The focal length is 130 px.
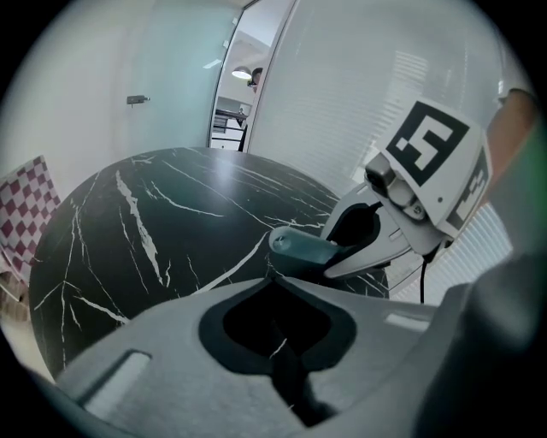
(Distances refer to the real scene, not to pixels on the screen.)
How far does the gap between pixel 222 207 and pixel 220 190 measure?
65 mm

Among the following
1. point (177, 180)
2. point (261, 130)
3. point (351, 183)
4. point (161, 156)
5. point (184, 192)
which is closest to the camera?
point (184, 192)

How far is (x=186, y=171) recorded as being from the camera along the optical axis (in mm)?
300

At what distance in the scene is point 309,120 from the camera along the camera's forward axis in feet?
1.646

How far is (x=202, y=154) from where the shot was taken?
0.442 metres

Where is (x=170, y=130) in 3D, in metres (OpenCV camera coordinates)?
(-1.075, -0.904, 0.979)

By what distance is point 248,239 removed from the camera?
189 mm

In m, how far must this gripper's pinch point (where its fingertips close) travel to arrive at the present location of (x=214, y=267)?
0.083

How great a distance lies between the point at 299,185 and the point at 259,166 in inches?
6.88

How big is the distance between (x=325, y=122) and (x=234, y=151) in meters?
0.435

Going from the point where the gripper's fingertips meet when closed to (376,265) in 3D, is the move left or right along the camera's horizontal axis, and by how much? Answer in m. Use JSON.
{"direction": "right", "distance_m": 0.090}

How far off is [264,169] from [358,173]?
1.232 feet

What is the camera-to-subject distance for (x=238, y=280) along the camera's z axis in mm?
135

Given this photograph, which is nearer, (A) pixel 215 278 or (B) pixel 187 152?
(A) pixel 215 278

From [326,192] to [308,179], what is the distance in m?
0.109

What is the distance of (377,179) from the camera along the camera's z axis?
105 mm

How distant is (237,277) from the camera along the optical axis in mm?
137

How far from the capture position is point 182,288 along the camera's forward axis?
0.106 meters

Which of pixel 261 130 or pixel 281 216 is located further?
pixel 261 130

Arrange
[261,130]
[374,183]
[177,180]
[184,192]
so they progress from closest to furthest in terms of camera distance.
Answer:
[374,183]
[184,192]
[177,180]
[261,130]

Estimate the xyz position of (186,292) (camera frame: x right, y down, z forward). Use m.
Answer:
(-0.088, 0.077, 0.105)

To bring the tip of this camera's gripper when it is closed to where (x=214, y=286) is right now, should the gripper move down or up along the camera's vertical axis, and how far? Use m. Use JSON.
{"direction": "down", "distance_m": 0.021}

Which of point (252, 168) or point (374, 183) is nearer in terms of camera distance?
point (374, 183)

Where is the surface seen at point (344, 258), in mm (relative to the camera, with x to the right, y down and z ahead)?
(79, 47, 129)

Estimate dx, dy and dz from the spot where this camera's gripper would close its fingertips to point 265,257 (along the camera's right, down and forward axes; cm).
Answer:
(-1.9, 0.3, 6.2)

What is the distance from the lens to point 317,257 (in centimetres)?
14.1

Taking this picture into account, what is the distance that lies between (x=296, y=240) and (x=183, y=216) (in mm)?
177
